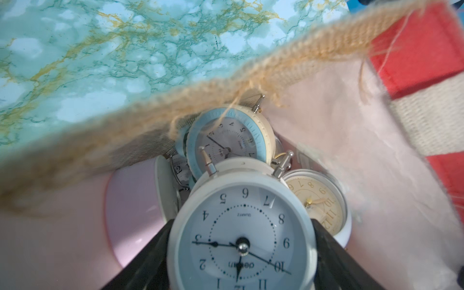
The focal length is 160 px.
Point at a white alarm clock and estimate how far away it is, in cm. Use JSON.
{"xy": [242, 242], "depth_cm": 9.1}
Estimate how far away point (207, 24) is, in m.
0.292
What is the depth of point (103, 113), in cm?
23.3
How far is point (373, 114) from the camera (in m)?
0.098
